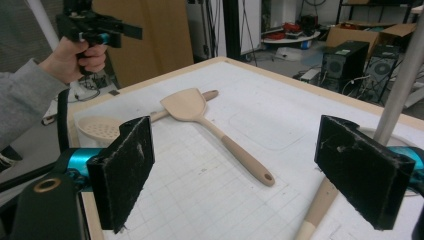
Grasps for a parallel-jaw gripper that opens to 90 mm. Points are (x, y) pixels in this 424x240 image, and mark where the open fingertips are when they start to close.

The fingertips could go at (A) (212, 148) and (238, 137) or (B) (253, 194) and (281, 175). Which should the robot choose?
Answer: A

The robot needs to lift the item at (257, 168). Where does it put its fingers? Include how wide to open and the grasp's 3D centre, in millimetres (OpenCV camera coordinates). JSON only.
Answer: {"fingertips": [[218, 152], [240, 141]], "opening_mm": 46, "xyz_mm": [31, 50, 392]}

